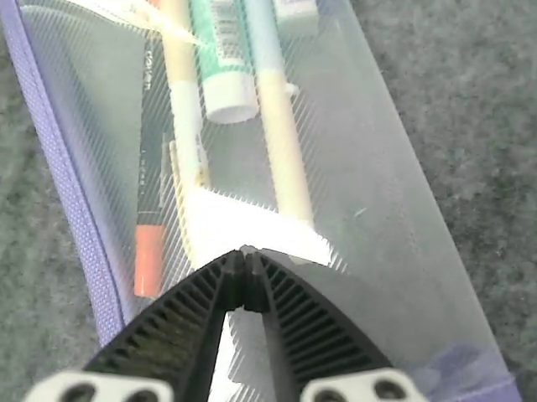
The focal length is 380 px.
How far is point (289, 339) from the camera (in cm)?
9.1
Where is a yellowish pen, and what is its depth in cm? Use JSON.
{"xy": [185, 126], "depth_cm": 15.5}
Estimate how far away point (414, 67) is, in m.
0.16
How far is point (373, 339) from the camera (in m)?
0.14
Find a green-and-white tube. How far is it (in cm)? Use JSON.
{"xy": [221, 59], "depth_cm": 15.8}
